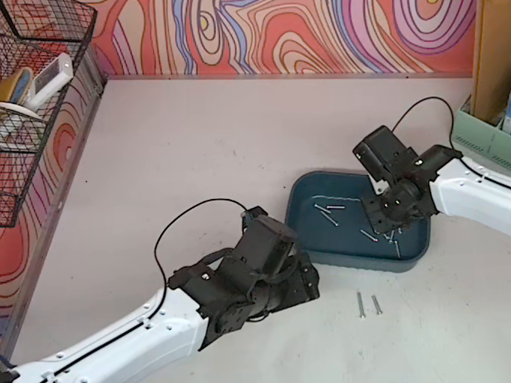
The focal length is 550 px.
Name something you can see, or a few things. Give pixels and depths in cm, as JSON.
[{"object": "teal plastic storage tray", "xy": [324, 213], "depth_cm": 100.4}]
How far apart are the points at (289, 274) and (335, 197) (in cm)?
27.6
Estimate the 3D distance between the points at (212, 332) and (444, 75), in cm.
83.9
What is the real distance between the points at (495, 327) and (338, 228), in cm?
30.6
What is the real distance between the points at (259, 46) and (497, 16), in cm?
53.1
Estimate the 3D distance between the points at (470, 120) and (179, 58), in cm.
65.2
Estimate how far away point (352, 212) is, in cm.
100.9
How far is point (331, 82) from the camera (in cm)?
126.2
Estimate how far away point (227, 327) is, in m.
0.606
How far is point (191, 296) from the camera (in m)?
0.582
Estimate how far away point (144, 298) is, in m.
0.563
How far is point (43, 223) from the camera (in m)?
1.051
